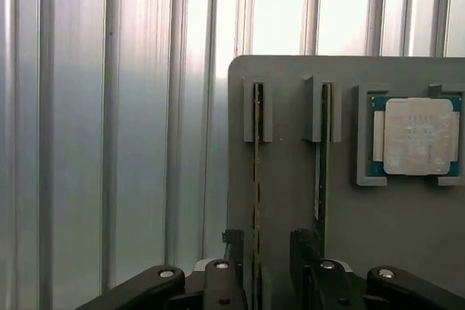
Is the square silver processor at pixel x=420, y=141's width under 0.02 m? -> no
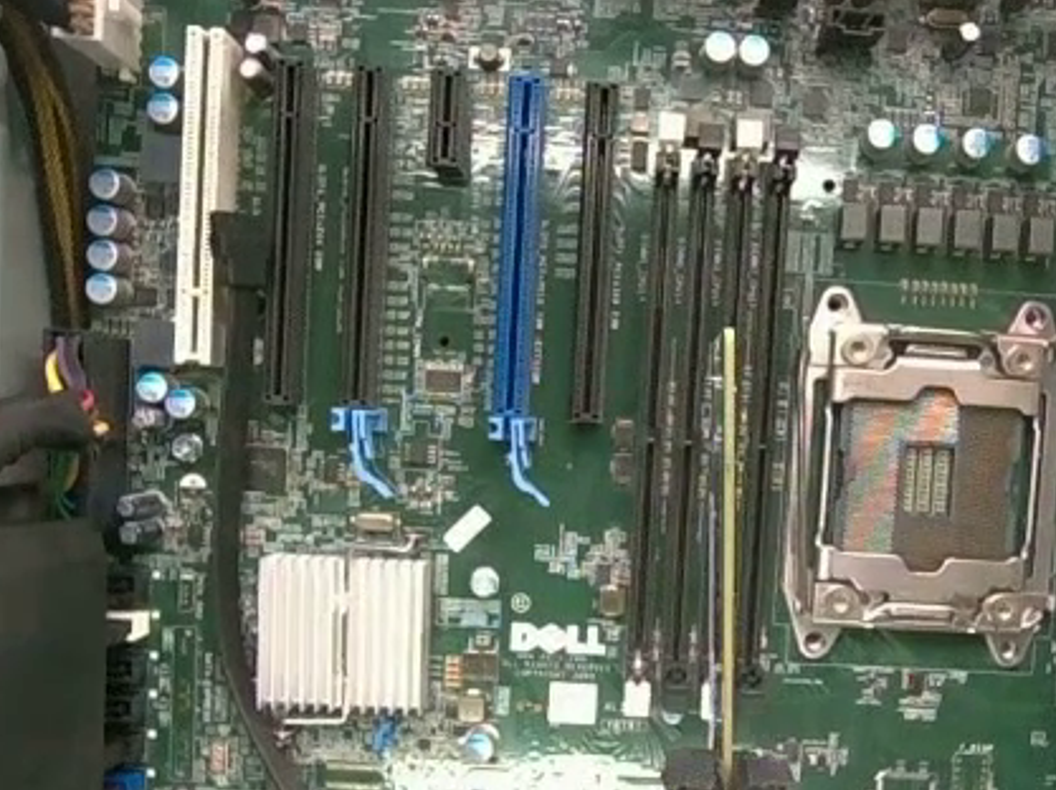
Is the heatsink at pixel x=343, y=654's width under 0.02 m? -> no
